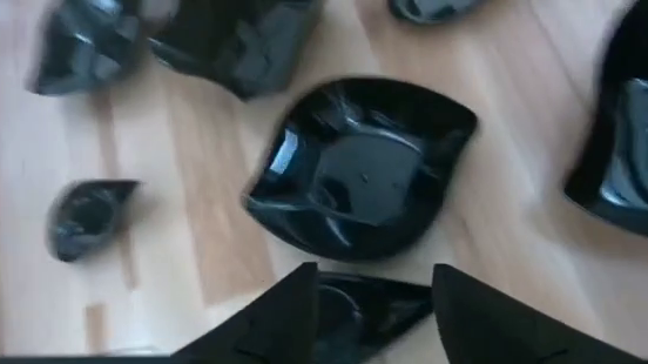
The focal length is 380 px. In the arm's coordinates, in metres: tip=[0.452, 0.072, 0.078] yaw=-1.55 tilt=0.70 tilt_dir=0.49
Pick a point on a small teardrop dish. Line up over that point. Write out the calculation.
Small teardrop dish: at (358, 315)
Spot straight below the gripper: (411, 288)
Error right in the image: about -0.023 m
Error up in the image: about -0.012 m
Image right, in the arm's axes = (cos(yaw), sin(yaw)) = (cos(-1.55), sin(-1.55)) = (0.021, -1.000)
Image up, in the arm's axes = (-sin(yaw), cos(yaw)) = (1.000, 0.021)
Move = error right * image right + error up * image up = -0.023 * (0.021, -1.000) + (-0.012) * (1.000, 0.021) = (-0.012, 0.023) m
Goal = tip + move = (0.452, 0.072) + (-0.012, 0.023) = (0.440, 0.095) m
Length of the move = sqrt((-0.012)^2 + 0.023^2) = 0.026 m
Lined up before the move (within 0.02 m)? 0.026 >= 0.02, so no
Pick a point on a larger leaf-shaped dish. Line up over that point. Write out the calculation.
Larger leaf-shaped dish: at (358, 164)
Spot straight below the gripper: (411, 288)
Error right in the image: about -0.019 m
Error up in the image: about 0.053 m
Image right, in the arm's axes = (cos(yaw), sin(yaw)) = (cos(-1.55), sin(-1.55)) = (0.021, -1.000)
Image up, in the arm's axes = (-sin(yaw), cos(yaw)) = (1.000, 0.021)
Move = error right * image right + error up * image up = -0.019 * (0.021, -1.000) + 0.053 * (1.000, 0.021) = (0.053, 0.020) m
Goal = tip + move = (0.452, 0.072) + (0.053, 0.020) = (0.505, 0.092) m
Length of the move = sqrt(0.053^2 + 0.020^2) = 0.057 m
Lined up before the move (within 0.02 m)? 0.057 >= 0.02, so no
